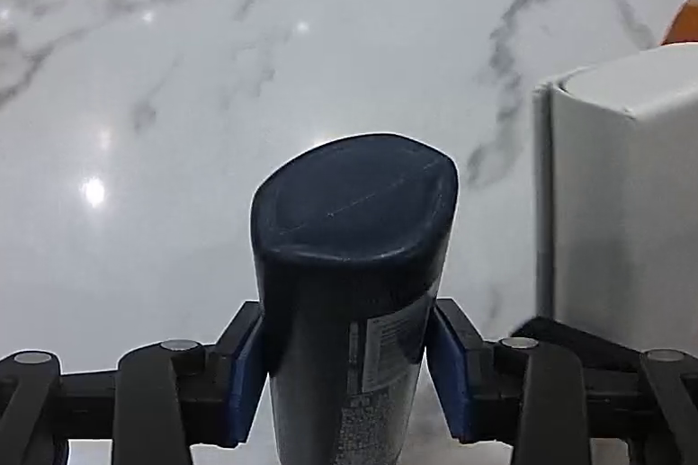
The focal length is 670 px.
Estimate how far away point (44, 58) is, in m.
0.381
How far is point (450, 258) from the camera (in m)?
0.332
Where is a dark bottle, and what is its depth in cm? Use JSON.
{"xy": [353, 220], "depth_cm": 11.1}
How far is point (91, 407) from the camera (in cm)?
9.0
